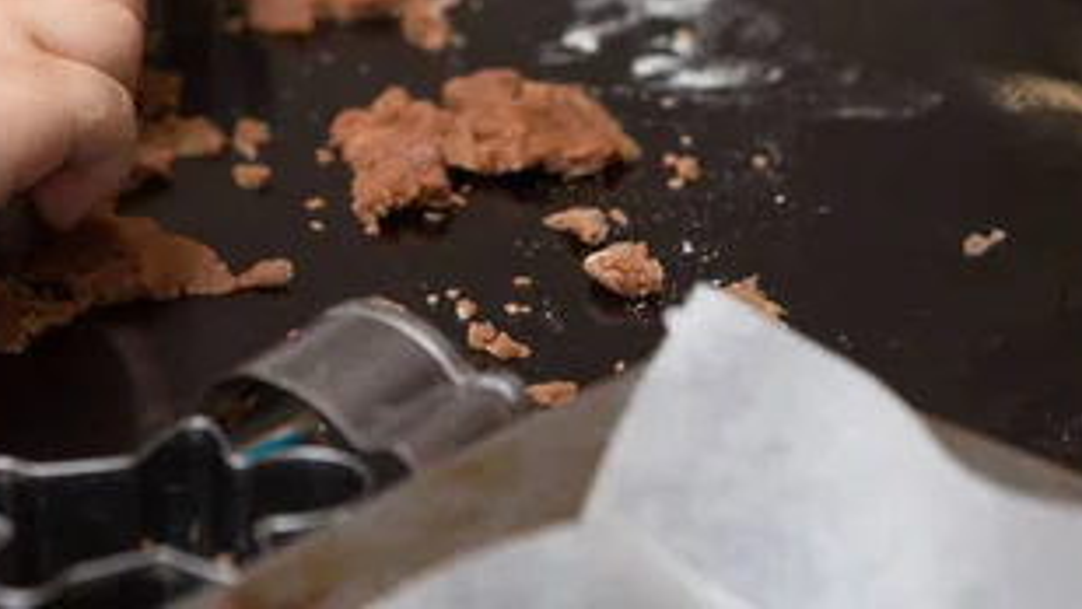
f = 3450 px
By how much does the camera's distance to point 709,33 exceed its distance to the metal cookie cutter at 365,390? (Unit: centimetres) 13.4 cm
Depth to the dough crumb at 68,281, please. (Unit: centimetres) 60.2 cm
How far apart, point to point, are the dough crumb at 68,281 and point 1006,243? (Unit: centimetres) 16.6 cm
